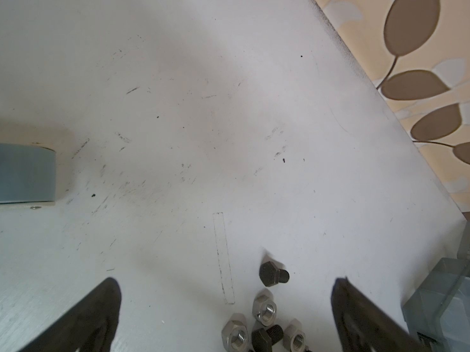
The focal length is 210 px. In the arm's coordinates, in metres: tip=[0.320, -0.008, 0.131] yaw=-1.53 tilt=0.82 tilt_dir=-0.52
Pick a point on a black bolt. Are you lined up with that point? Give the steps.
Black bolt: at (273, 275)
Where the gripper would land, going straight down: (161, 253)
Error right in the picture ≈ 0.117 m
Error up in the picture ≈ -0.029 m
Picture right, in the arm's axes = (cos(yaw), sin(yaw)) = (cos(-1.53), sin(-1.53)) = (0.041, -0.999)
Picture up, in the arm's axes = (-sin(yaw), cos(yaw)) = (0.999, 0.041)
Move = error right * picture right + error up * picture up = 0.117 * (0.041, -0.999) + (-0.029) * (0.999, 0.041) = (-0.024, -0.118) m
Goal = tip + move = (0.320, -0.008) + (-0.024, -0.118) = (0.296, -0.126) m
Length of the move = sqrt((-0.024)^2 + (-0.118)^2) = 0.120 m
Lined up (within 0.02 m)? 0.120 >= 0.02, so no
